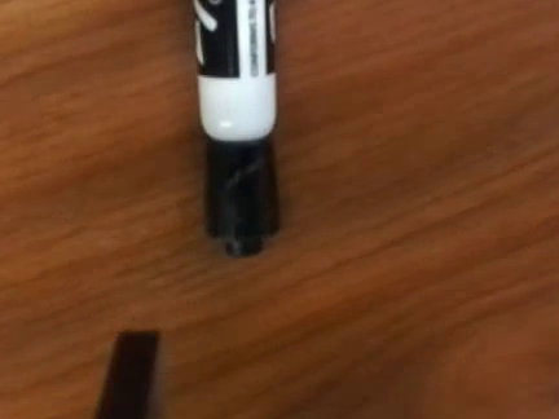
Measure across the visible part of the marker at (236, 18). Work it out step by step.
Physical size ≈ 1.7 cm
Opposite edges: (195, 20), (275, 18)
Size in the image = √((275 - 195)² + (20 - 18)²) = 80 px
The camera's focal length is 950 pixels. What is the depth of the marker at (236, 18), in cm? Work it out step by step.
Depth = focal length × physical size / size in the image = 950 × 1.7 / 80 = 20.2 cm
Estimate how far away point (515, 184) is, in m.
0.225
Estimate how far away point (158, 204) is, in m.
0.223
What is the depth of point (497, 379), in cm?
24.3
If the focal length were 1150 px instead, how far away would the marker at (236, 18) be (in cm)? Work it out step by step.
Depth = focal length × physical size / size in the image = 1150 × 1.7 / 80 = 24.4 cm
